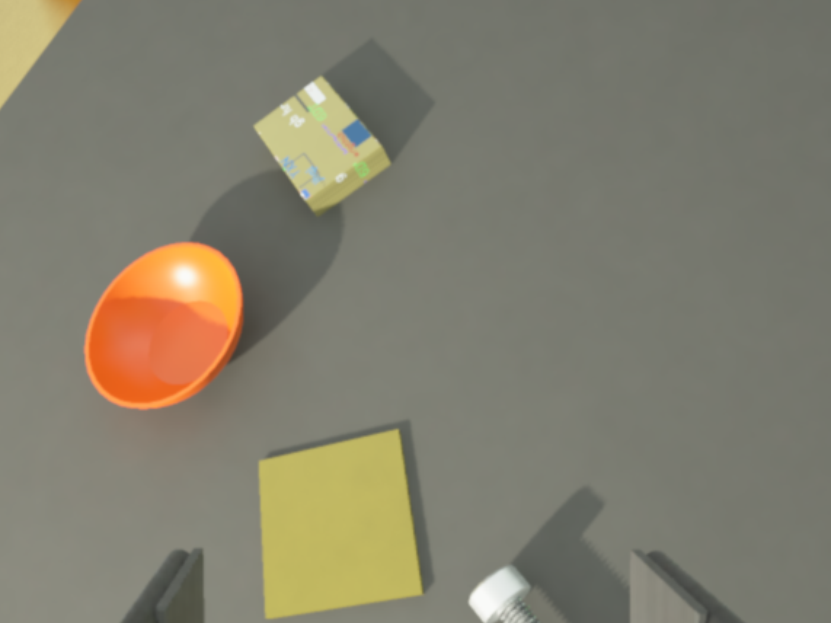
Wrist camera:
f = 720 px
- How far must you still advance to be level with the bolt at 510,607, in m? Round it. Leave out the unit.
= 0.24
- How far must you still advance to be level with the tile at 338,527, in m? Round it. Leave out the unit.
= 0.31
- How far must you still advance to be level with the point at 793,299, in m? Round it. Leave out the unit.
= 0.28
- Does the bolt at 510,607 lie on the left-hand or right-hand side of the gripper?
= right
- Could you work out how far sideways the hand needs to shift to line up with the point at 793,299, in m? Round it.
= 0.23 right
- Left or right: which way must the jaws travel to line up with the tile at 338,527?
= left
